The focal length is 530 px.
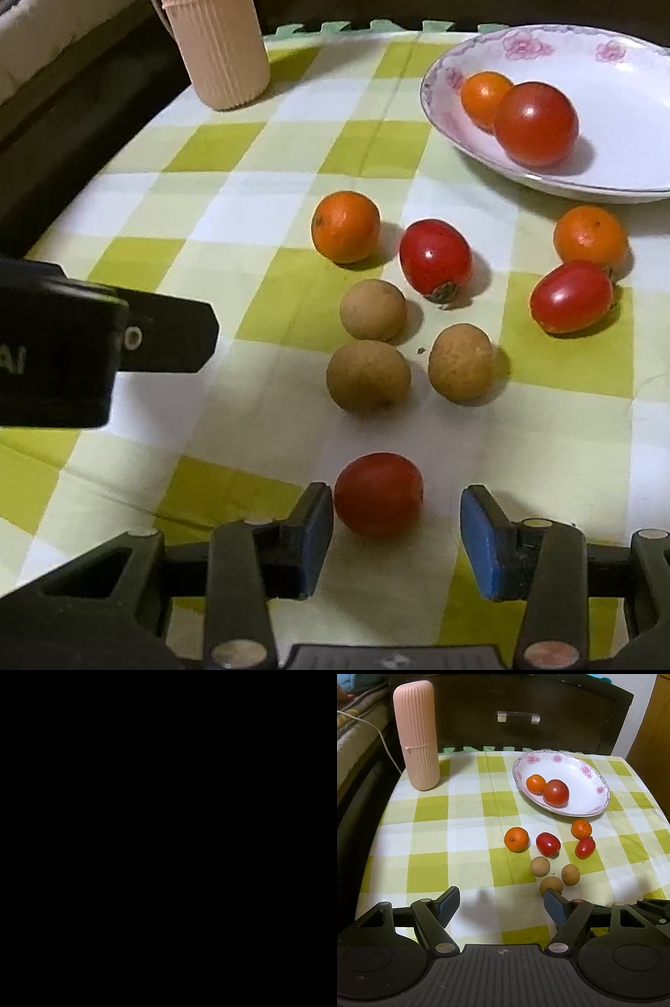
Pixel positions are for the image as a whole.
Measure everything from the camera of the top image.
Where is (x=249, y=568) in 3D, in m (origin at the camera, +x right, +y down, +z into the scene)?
(-0.014, 0.037, 0.078)

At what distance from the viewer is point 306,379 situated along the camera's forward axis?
0.214 metres

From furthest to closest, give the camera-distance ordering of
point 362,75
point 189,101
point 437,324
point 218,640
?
point 189,101 > point 362,75 > point 437,324 > point 218,640

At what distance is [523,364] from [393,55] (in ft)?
0.925

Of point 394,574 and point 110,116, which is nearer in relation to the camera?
point 394,574

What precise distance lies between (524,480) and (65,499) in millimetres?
187

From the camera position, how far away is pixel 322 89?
35.3cm

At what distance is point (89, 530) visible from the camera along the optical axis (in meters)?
0.191

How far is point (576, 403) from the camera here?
0.183 meters

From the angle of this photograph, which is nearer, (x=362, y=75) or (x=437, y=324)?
(x=437, y=324)

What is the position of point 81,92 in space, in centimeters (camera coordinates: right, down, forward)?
(-20.3, -19.2, 35.3)

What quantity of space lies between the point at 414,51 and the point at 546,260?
23.0cm

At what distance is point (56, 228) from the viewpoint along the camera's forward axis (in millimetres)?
319

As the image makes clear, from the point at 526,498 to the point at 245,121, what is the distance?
0.303 meters

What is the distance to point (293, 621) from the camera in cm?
15.8

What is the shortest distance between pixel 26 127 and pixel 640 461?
0.413 m

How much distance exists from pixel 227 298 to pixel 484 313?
0.390 ft

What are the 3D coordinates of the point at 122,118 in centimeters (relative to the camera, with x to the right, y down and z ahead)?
(-17.9, -18.0, 39.1)

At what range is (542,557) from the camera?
7.8cm

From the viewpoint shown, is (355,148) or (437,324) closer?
(437,324)

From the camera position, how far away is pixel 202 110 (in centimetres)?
37.1

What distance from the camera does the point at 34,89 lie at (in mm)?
315

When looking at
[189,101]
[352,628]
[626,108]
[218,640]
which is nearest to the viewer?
[218,640]
